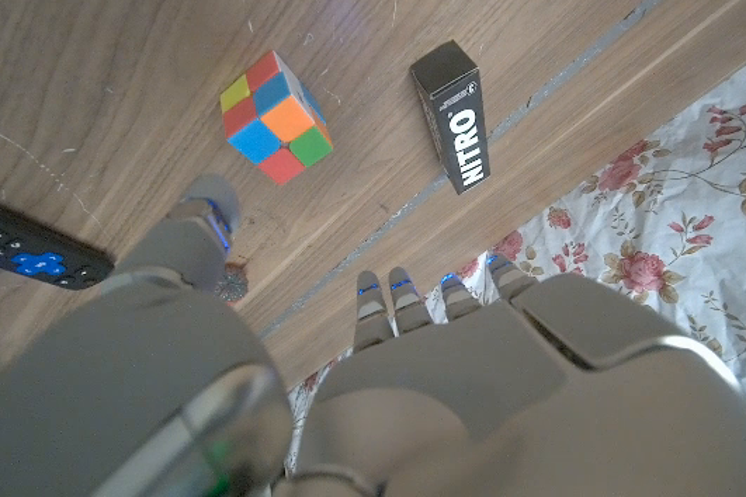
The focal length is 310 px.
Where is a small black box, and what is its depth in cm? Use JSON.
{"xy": [453, 117], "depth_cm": 26.0}
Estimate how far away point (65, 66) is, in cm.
17.8
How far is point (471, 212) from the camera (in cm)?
48.0
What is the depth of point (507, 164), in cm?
42.2
